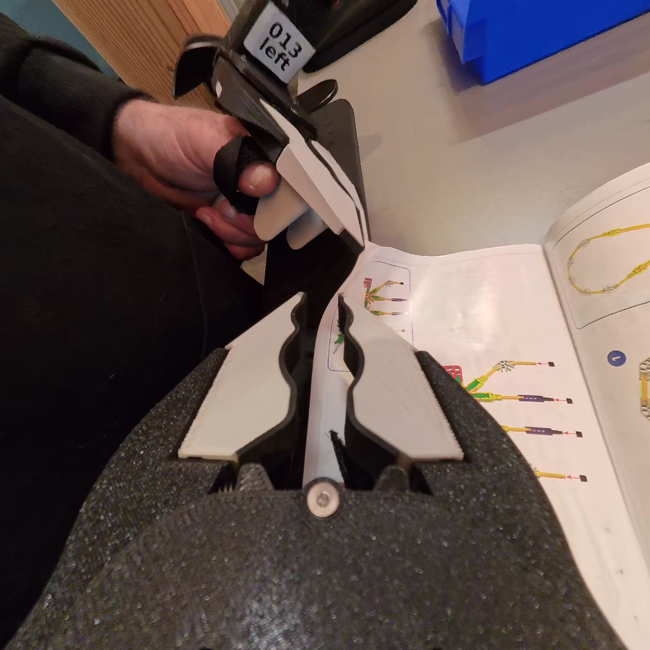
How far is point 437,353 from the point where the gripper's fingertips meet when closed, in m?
0.08

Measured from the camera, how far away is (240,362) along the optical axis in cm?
8.9

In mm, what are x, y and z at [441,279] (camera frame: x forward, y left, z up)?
(192, -83, 32)

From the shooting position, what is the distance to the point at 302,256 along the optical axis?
23.8cm

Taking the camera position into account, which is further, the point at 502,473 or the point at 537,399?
the point at 537,399

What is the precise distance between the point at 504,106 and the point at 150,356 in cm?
33.1

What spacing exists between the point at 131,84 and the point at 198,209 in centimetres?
52.2

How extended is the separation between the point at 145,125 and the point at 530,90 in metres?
0.30

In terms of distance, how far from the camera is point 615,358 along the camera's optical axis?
0.406 ft

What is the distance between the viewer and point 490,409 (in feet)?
0.48

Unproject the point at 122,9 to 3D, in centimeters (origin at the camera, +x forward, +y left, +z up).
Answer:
(41.5, 30.8, 48.0)

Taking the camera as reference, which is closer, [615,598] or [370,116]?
[615,598]

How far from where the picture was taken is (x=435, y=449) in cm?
6.4

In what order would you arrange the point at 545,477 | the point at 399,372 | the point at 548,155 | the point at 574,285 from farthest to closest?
1. the point at 548,155
2. the point at 574,285
3. the point at 545,477
4. the point at 399,372

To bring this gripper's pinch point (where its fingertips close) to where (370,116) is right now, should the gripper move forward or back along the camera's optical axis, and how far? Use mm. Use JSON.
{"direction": "forward", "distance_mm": 161}

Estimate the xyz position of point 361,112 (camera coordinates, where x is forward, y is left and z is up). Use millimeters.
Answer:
(326, -43, 254)

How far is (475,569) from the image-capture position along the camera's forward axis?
1.69 inches

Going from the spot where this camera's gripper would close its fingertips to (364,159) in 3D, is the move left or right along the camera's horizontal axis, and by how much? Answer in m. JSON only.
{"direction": "right", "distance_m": 0.041}

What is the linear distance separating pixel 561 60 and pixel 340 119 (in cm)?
19.5

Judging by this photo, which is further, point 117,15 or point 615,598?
point 117,15

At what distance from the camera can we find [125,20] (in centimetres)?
42.5

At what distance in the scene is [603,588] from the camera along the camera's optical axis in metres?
0.10

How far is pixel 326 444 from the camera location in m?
0.16

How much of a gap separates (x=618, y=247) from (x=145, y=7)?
0.67 m

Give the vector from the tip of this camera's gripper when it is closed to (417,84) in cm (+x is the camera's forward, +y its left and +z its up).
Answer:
(14.9, -10.2, 25.1)

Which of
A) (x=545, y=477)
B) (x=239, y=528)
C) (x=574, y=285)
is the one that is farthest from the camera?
(x=574, y=285)

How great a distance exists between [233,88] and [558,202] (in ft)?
0.69
